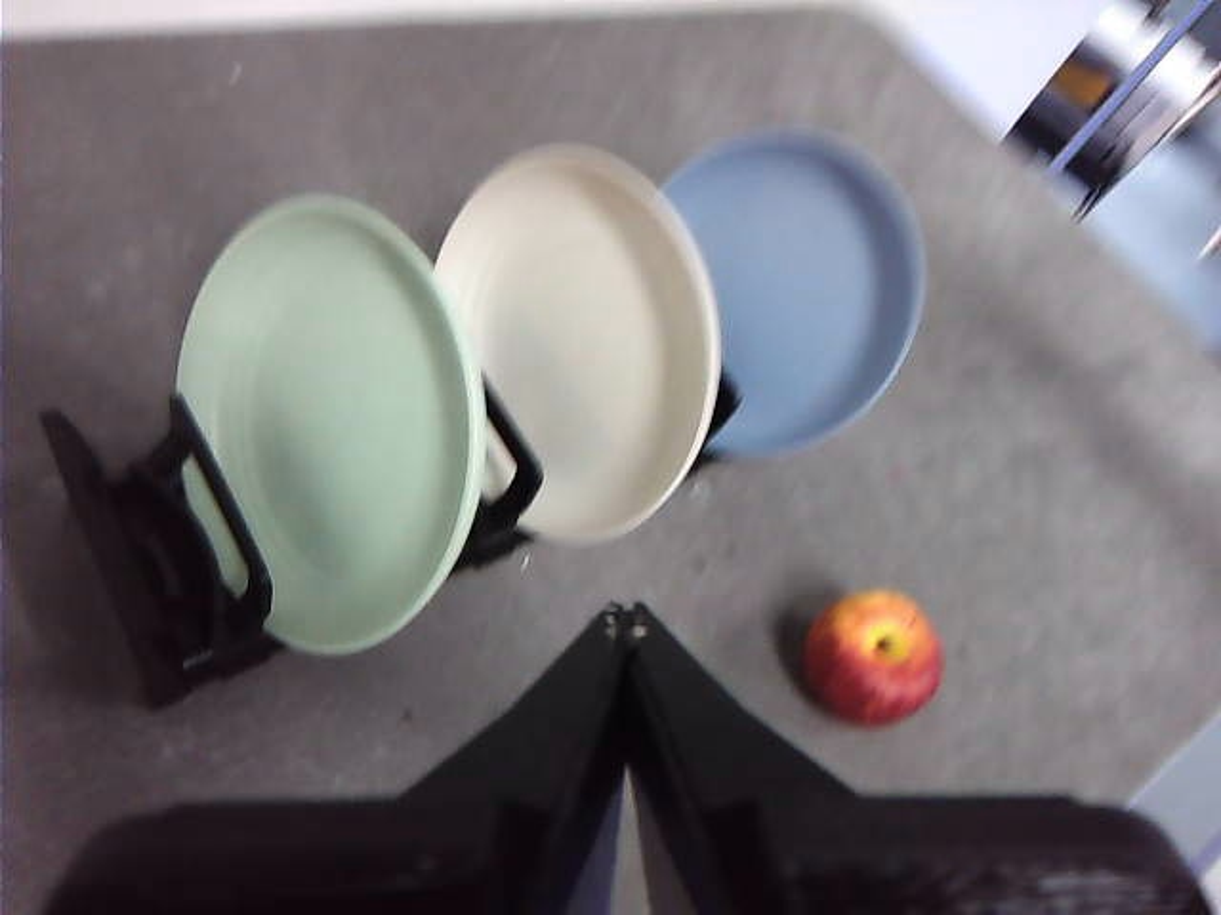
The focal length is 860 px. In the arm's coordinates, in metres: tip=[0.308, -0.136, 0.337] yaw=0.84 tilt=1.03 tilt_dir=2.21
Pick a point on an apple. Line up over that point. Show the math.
Apple: pixel (870, 649)
Going straight down, the gripper lands: below the image
Offset right in the image: about 0.228 m
Offset up in the image: about 0.144 m
Image right, in the arm's axes = (cos(yaw), sin(yaw)) = (cos(0.84), sin(0.84)) = (0.667, 0.745)
Image up, in the arm's axes = (-sin(yaw), cos(yaw)) = (-0.745, 0.667)
Move = offset right * image right + offset up * image up = 0.228 * (0.667, 0.745) + 0.144 * (-0.745, 0.667) = (0.045, 0.266) m
Target = tip + move = (0.308, -0.136) + (0.045, 0.266) = (0.353, 0.130) m
Distance to move = sqrt(0.045^2 + 0.266^2) = 0.270 m
Already lined up (within 0.02 m)? 0.270 >= 0.02, so no
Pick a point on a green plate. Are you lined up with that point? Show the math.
Green plate: pixel (329, 376)
Going straight down, the gripper lands: below the image
Offset right in the image: about -0.077 m
Offset up in the image: about 0.213 m
Image right, in the arm's axes = (cos(yaw), sin(yaw)) = (cos(0.84), sin(0.84)) = (0.667, 0.745)
Image up, in the arm's axes = (-sin(yaw), cos(yaw)) = (-0.745, 0.667)
Move = offset right * image right + offset up * image up = -0.077 * (0.667, 0.745) + 0.213 * (-0.745, 0.667) = (-0.210, 0.085) m
Target = tip + move = (0.308, -0.136) + (-0.210, 0.085) = (0.098, -0.051) m
Distance to move = sqrt((-0.210)^2 + 0.085^2) = 0.227 m
Lined up (within 0.02 m)? 0.227 >= 0.02, so no
